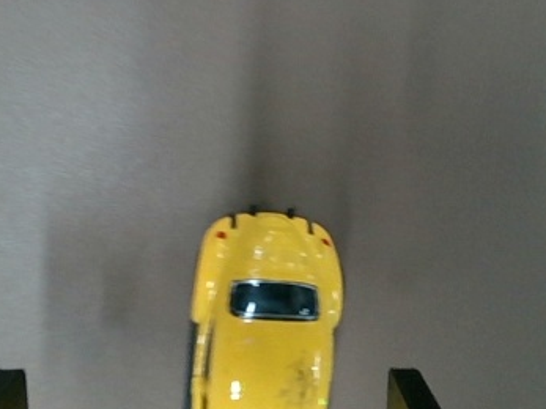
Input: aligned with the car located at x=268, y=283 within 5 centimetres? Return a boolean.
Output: True
